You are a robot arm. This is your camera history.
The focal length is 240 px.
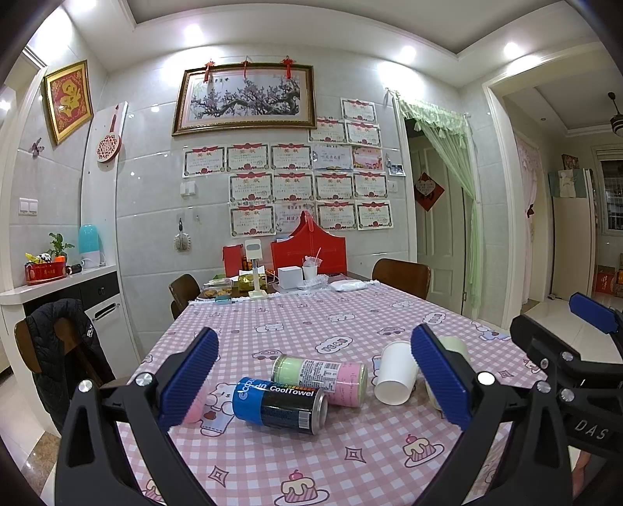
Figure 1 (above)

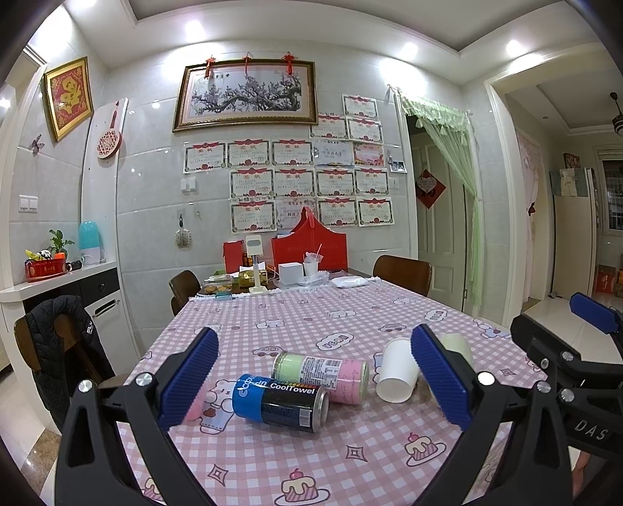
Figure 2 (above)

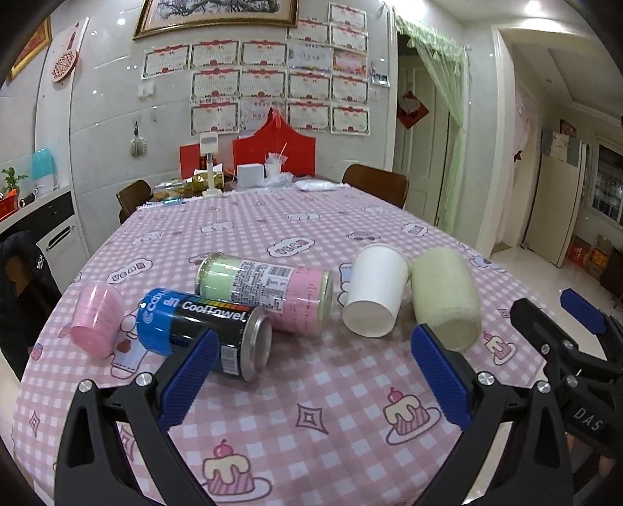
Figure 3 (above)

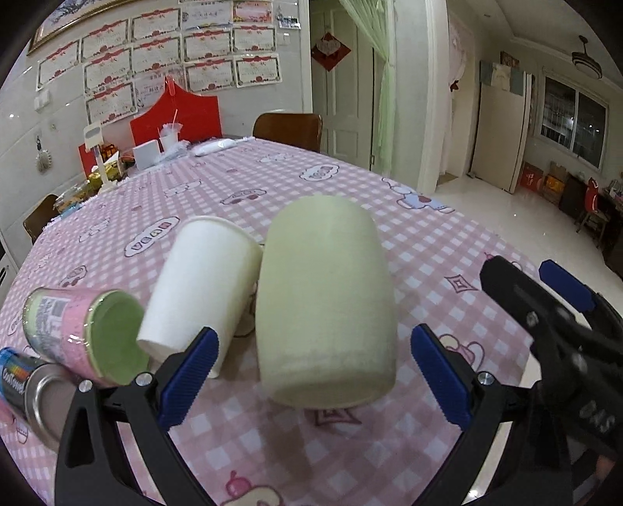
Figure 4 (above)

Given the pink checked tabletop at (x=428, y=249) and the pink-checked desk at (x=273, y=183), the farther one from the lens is the pink-checked desk.
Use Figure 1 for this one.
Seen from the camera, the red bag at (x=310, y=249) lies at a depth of 131 centimetres.
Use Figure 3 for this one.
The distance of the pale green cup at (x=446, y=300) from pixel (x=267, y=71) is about 141 centimetres.
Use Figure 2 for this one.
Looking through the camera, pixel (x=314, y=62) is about 136 centimetres away.
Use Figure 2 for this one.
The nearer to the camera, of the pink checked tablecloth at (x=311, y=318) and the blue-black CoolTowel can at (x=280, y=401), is the blue-black CoolTowel can.
